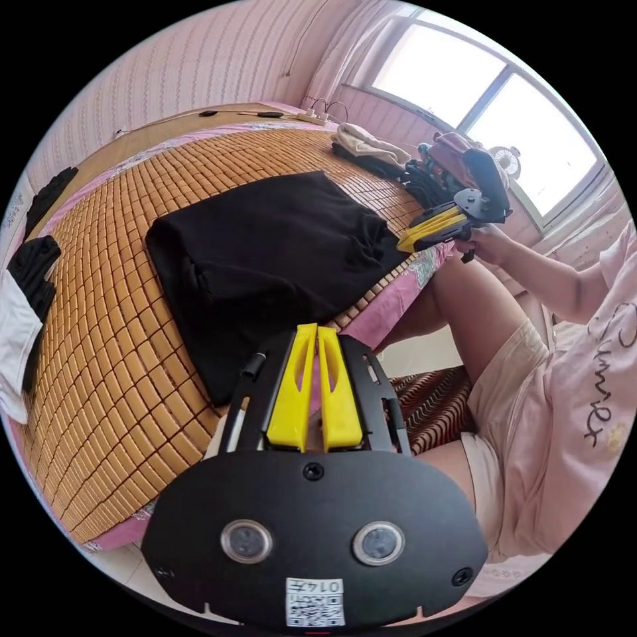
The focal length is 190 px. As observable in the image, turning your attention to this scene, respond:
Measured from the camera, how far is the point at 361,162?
20.61 inches

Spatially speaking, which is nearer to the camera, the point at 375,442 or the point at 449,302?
the point at 375,442

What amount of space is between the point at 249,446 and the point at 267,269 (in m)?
0.228

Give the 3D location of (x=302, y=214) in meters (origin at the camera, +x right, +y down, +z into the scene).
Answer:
(-0.035, -0.195, 0.303)

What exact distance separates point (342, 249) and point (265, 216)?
0.144 meters

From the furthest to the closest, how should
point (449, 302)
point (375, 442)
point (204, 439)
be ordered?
point (449, 302), point (204, 439), point (375, 442)

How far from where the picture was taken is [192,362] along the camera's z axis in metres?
0.186

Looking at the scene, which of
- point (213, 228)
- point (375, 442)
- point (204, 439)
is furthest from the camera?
point (213, 228)

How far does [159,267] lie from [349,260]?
0.968 ft

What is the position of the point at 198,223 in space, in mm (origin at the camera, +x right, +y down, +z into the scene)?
(-204, -164, 241)

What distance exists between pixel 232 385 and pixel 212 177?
46.5 cm

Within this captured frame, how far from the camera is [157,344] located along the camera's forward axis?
0.178m

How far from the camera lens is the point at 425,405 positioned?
34.6 cm

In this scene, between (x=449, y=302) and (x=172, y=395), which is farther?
(x=449, y=302)

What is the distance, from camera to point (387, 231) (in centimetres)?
36.7

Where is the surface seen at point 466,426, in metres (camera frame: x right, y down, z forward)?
(0.290, 0.207, 0.270)

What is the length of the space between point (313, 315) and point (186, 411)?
0.197 m

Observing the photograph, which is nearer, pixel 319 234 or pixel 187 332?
pixel 187 332

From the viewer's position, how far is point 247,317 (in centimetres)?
21.7

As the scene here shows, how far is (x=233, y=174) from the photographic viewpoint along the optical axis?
338mm

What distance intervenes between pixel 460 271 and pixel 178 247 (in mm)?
596

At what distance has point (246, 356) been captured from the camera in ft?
0.671

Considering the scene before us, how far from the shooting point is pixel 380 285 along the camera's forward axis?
0.312 metres
